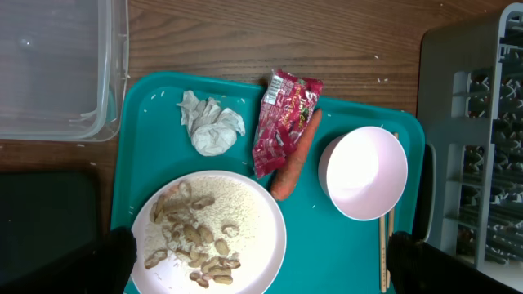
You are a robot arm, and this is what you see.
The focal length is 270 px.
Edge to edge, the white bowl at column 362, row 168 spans 115 mm.
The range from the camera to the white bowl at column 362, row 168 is 380 mm.
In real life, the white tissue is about 73 mm long.
